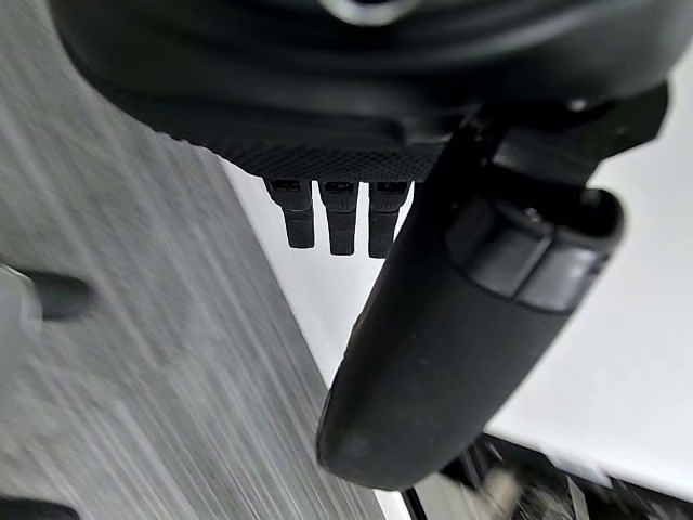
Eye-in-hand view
In this picture, how far from the camera is the surface at (x=598, y=496)?
a) 37.6 centimeters
b) 14.2 centimeters
c) 23.1 centimeters
Answer: a) 37.6 centimeters
i need the depth for the surface at (x=114, y=471)
a) 26.5 centimeters
b) 53.5 centimeters
c) 108.2 centimeters
Answer: b) 53.5 centimeters
Determine the additional camera distance of the surface at (x=355, y=179) over the surface at (x=249, y=152).
a) 2.2 centimeters
b) 4.0 centimeters
c) 7.4 centimeters
Answer: a) 2.2 centimeters
How far from the surface at (x=249, y=152) is the surface at (x=598, y=496)?
a) 23.7 centimeters
b) 51.5 centimeters
c) 10.9 centimeters
Answer: b) 51.5 centimeters
How far back from the lens is the surface at (x=675, y=406)?
a) 16.1 centimeters
b) 78.4 centimeters
c) 27.3 centimeters
d) 46.2 centimeters
Answer: c) 27.3 centimeters
Give me the depth of the surface at (x=659, y=456).
a) 56.2 centimeters
b) 30.1 centimeters
Answer: b) 30.1 centimeters
What's the spatial distance between the surface at (x=355, y=179) and the surface at (x=675, y=406)?
a) 169.9 centimeters
b) 35.2 centimeters
c) 77.3 centimeters
d) 16.0 centimeters
Answer: b) 35.2 centimeters
How far into the scene is the surface at (x=224, y=209), counting from the camera?
a) 66.5 centimeters
b) 31.6 centimeters
c) 15.0 centimeters
Answer: a) 66.5 centimeters
